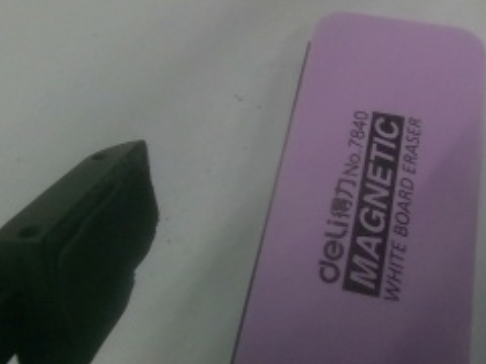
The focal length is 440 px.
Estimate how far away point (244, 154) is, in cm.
15.0
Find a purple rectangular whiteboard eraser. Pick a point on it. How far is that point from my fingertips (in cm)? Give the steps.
Where the fingertips would meet: pixel (329, 162), depth ≈ 11.4 cm
Purple rectangular whiteboard eraser: pixel (359, 308), depth ≈ 10.1 cm
Ahead = object depth − fingertip depth = 10.1 − 11.4 = -1.3 cm
Right of the fingertips ≈ 0.6 cm
Down from the fingertips ≈ 3.3 cm
Distance = √(ahead² + right² + down²) = √((-1.3)² + 0.6² + 3.3²) = 3.6 cm
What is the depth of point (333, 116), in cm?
12.0
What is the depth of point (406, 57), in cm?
12.6
